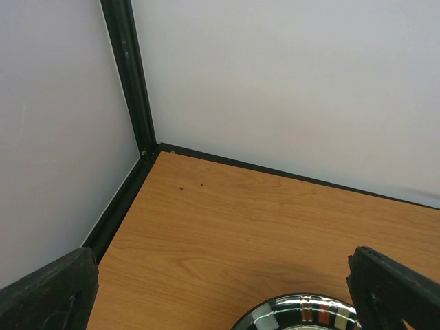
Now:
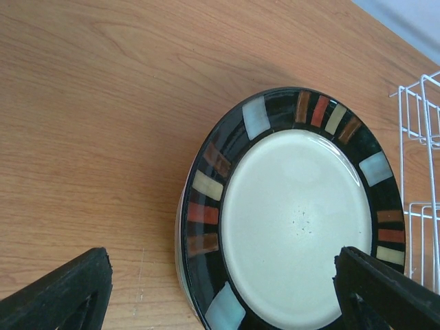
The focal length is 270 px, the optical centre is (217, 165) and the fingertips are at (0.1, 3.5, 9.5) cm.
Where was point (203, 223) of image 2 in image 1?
out of view
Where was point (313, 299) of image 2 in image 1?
out of view
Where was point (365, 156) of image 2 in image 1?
out of view
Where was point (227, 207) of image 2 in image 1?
out of view
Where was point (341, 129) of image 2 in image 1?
[351, 327]
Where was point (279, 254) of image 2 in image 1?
out of view
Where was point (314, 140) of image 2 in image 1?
out of view
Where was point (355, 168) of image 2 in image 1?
out of view
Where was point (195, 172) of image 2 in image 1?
out of view
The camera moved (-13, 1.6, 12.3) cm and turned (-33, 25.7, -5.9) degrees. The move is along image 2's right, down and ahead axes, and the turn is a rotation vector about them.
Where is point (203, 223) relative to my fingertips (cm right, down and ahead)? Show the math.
Same point in image 1: out of view, so can't triangulate
Depth ≈ 17.2 cm
Right of the camera = (x − centre x) × depth / focal length = (203 − 217) × 17.2 / 270 = -0.9 cm
Down from the camera = (y − centre y) × depth / focal length = (223 − 165) × 17.2 / 270 = 3.7 cm
Offset = (right, down, depth) − fingertips = (-0.9, 3.7, 17.2) − (0.1, 3.5, 9.5) = (-1.0, 0.2, 7.7) cm
Would closing now pinch that exact spot? no
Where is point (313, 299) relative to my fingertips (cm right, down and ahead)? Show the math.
Same point in image 1: out of view, so can't triangulate
Depth ≈ 21.4 cm
Right of the camera = (x − centre x) × depth / focal length = (313 − 217) × 21.4 / 270 = 7.6 cm
Down from the camera = (y − centre y) × depth / focal length = (299 − 165) × 21.4 / 270 = 10.6 cm
Offset = (right, down, depth) − fingertips = (7.6, 10.6, 21.4) − (0.1, 3.5, 9.5) = (7.5, 7.1, 11.9) cm
Would closing now pinch that exact spot? no
